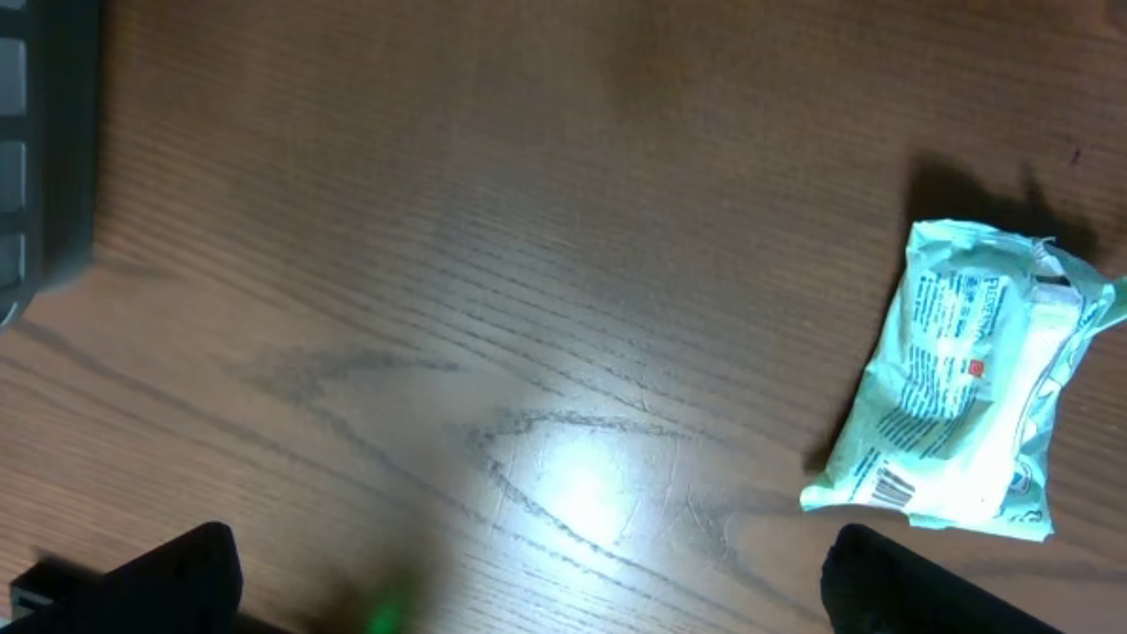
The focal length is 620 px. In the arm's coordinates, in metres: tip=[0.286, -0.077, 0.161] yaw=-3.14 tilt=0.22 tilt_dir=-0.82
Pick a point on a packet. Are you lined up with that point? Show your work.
Packet: pixel (1003, 303)
Spot straight below the gripper: (586, 302)
Gap right in the picture ≈ 0.138 m
Gap up in the picture ≈ 0.016 m
Picture right, in the arm's axes = (cos(yaw), sin(yaw)) = (cos(-3.14), sin(-3.14)) = (-1.000, -0.002)
Picture up, in the arm's axes = (-sin(yaw), cos(yaw)) = (0.002, -1.000)
Move = gap right * picture right + gap up * picture up = 0.138 * (-1.000, -0.002) + 0.016 * (0.002, -1.000) = (-0.138, -0.016) m
Target = tip + move = (0.286, -0.077) + (-0.138, -0.016) = (0.148, -0.093) m
Distance to move = sqrt((-0.138)^2 + (-0.016)^2) = 0.139 m
Lined up (within 0.02 m)? 0.139 >= 0.02, so no
